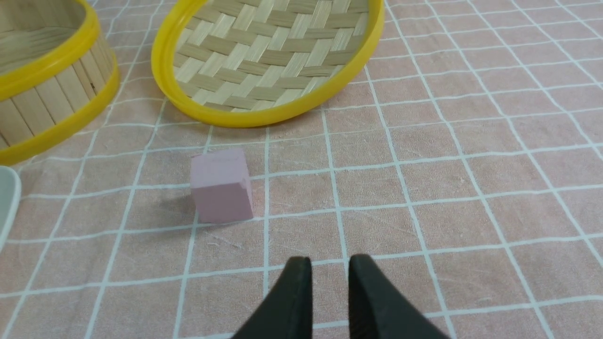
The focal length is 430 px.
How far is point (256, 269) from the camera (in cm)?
25.6
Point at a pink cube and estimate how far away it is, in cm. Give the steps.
Location: (221, 185)
Opposite edges: (216, 151), (225, 223)
Apparent span = sqrt((225 - 216)^2 + (223 - 151)^2) = 73 px
Actual span ≈ 4.8 cm
Depth = focal length * actual span / apparent span = 430 * 4.8 / 73 = 28.3 cm
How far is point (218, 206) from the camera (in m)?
0.273
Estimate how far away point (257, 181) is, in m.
0.311
